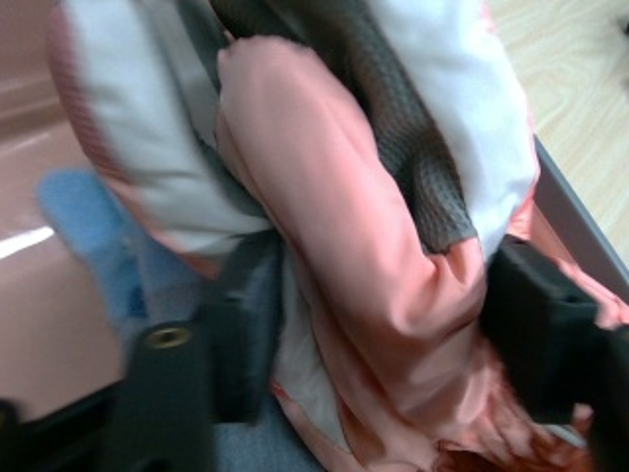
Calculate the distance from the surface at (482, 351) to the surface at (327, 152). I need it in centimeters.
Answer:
My estimate is 5.3 centimeters.
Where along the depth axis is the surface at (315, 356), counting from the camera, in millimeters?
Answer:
I'd estimate 99 millimeters.
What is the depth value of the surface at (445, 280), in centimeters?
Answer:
The surface at (445, 280) sits about 8.1 centimeters away.
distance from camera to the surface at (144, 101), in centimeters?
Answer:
Depth: 8.2 centimeters.
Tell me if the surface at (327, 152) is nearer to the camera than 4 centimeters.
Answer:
nope
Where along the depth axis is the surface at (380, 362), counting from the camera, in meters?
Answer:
Looks like 0.085 meters.
